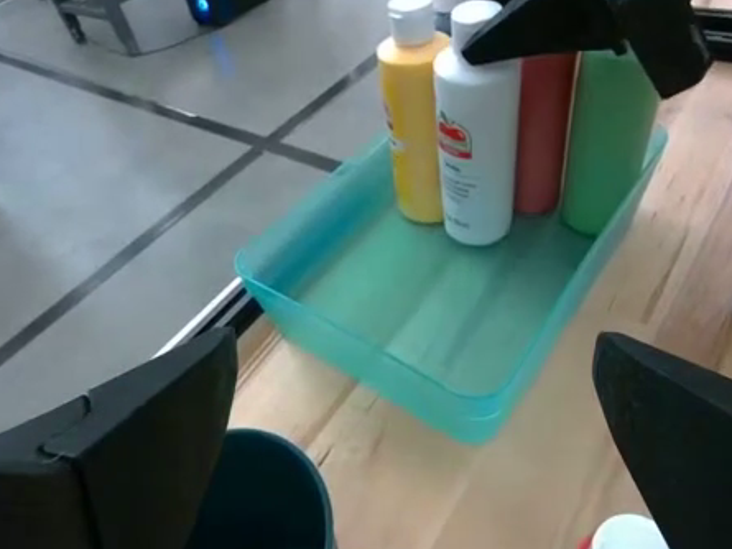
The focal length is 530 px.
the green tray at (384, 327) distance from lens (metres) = 0.36
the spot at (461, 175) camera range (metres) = 0.36
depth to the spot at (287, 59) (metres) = 2.73
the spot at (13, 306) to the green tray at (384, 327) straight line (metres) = 1.83
